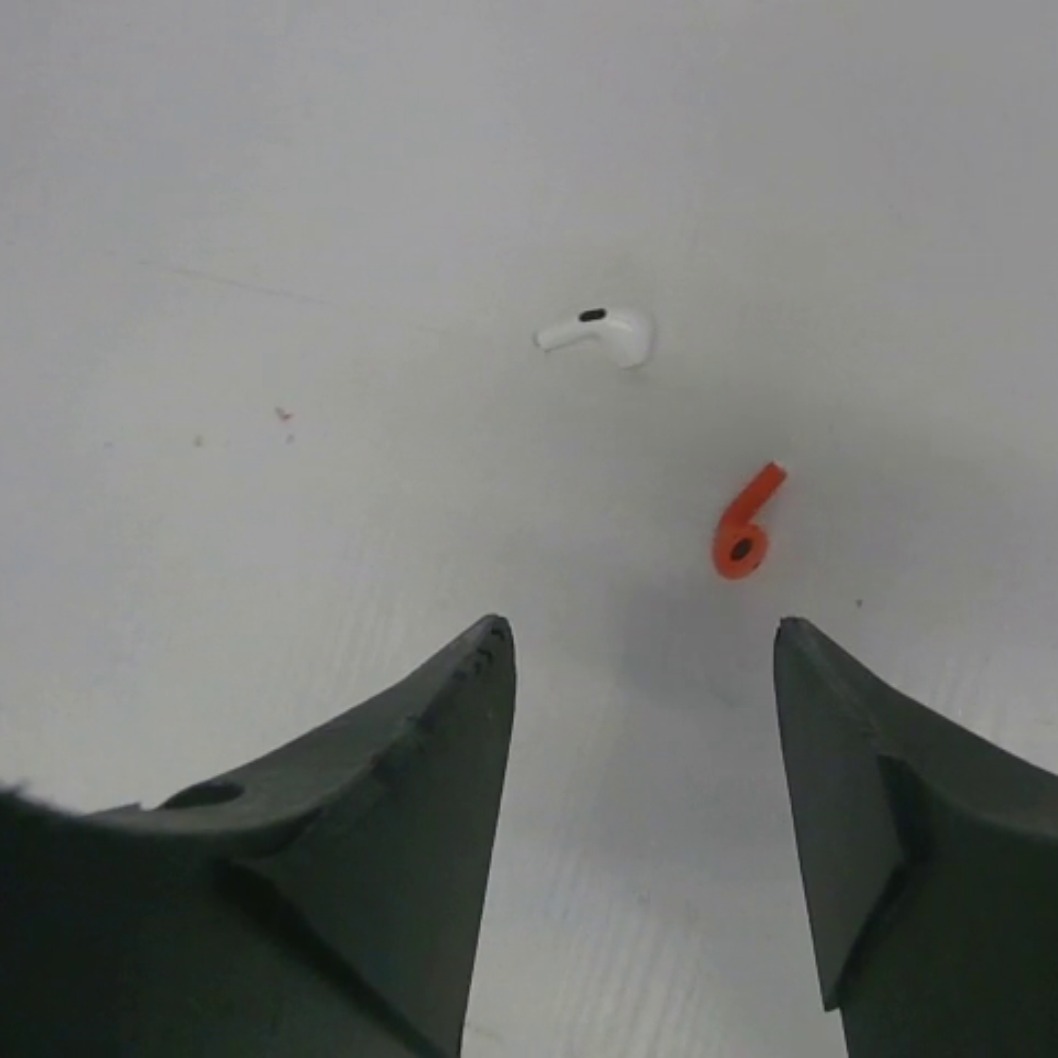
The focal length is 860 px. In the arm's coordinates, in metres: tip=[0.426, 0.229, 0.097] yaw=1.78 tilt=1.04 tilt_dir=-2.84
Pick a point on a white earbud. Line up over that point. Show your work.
White earbud: at (622, 331)
Where the gripper would land: (691, 647)
Offset right in the image ≈ -0.017 m
Offset up in the image ≈ 0.082 m
Image right, in the arm's axes = (cos(yaw), sin(yaw)) = (cos(1.78), sin(1.78)) = (-0.208, 0.978)
Image up, in the arm's axes = (-sin(yaw), cos(yaw)) = (-0.978, -0.208)
Move = offset right × image right + offset up × image up = -0.017 × (-0.208, 0.978) + 0.082 × (-0.978, -0.208) = (-0.077, -0.034) m
Goal = tip + move = (0.426, 0.229) + (-0.077, -0.034) = (0.349, 0.195) m
Length of the move = √((-0.077)² + (-0.034)²) = 0.084 m
Lined up before moving (within 0.02 m)? 0.084 ≥ 0.02, so no
